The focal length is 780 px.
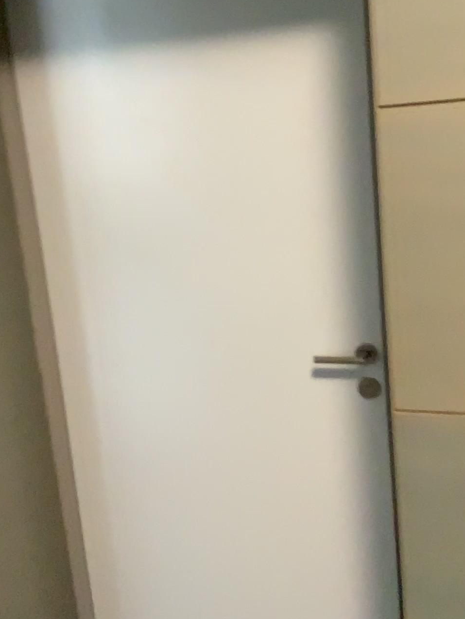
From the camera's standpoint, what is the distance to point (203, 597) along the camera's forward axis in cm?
222

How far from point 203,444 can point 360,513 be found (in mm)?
437

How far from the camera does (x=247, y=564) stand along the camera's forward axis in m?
2.14

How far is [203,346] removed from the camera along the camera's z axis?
200cm

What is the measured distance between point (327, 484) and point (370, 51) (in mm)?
1155

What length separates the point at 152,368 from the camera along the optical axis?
2.07 metres

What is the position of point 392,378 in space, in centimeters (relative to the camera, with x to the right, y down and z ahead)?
(28, 12, 135)

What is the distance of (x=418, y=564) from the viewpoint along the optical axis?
139 cm

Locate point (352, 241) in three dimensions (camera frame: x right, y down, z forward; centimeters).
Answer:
(28, -16, 179)

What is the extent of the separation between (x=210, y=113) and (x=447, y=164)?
0.78 metres

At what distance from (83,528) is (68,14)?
1.40 m

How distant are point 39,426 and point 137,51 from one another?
1.02 meters

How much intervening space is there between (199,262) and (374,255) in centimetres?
44

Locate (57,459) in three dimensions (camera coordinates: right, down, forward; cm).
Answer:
(-48, 41, 222)

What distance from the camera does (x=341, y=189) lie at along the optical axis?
5.80 feet

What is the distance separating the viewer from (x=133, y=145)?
1915 millimetres

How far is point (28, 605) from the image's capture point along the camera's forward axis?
84.9 inches

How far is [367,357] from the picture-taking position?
186cm
